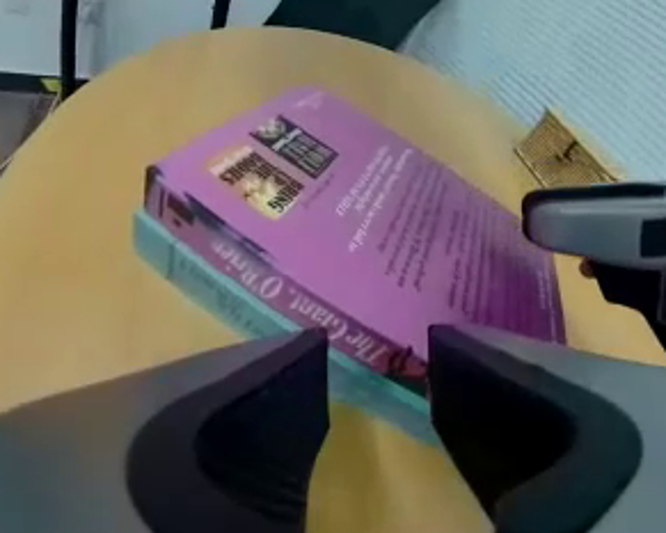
**Question:** Along the viewing direction, how far away is the spot at pixel (397, 154) (cm)? Answer in JSON.
**Answer:** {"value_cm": 22.6}

**Question:** What distance separates the spot at pixel (525, 14) from the camera (cm)? Answer in JSON.
**Answer:** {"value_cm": 68.0}

**Question:** Along the viewing direction, how far away is the spot at pixel (62, 282) (cm)? Answer in JSON.
**Answer:** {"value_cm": 16.0}

**Question:** I'd like the distance from the camera to the spot at pixel (625, 72). (Unit: cm) Answer in JSON.
**Answer:** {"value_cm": 52.8}

